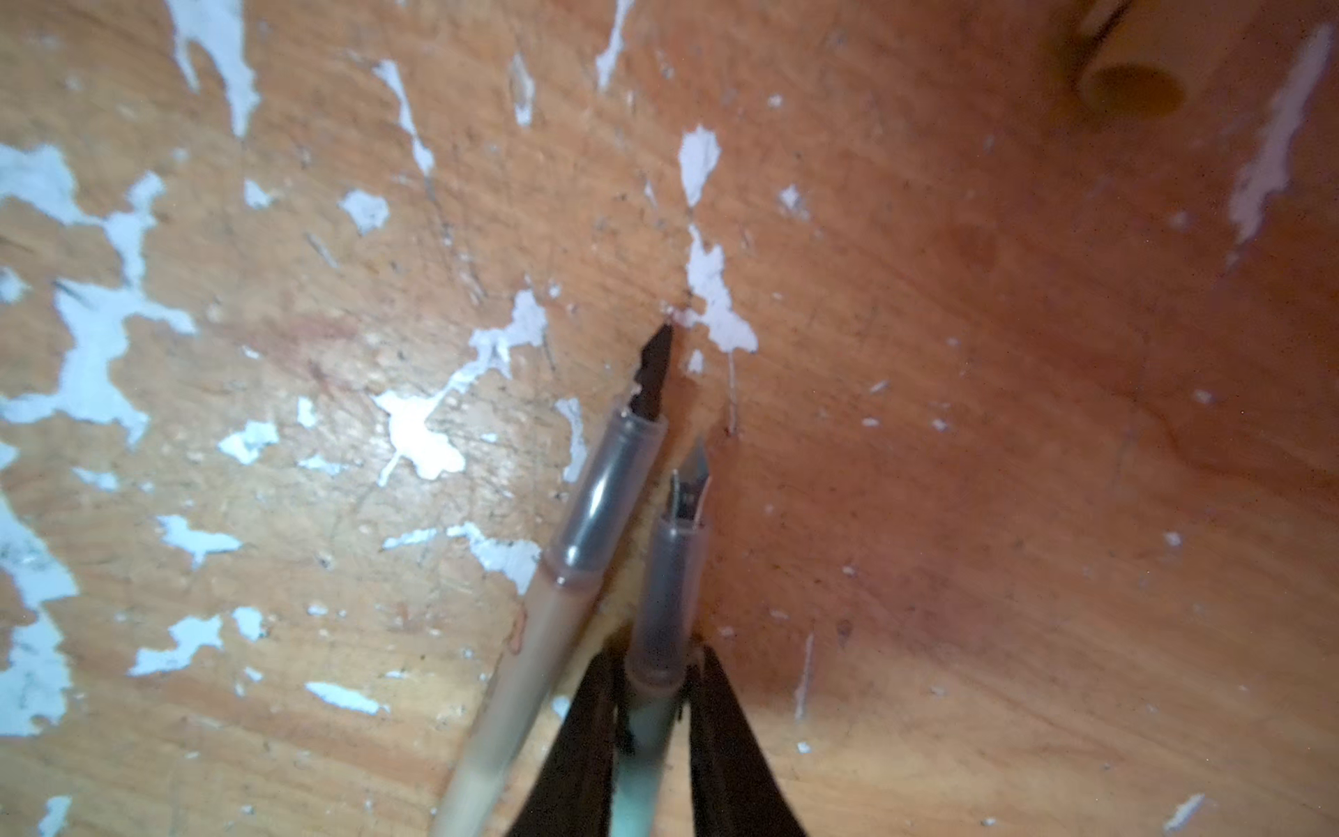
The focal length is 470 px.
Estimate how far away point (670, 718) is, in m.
0.09
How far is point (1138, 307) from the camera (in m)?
0.08
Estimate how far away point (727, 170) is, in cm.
7.3
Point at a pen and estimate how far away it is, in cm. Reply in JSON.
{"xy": [574, 562], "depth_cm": 8.3}
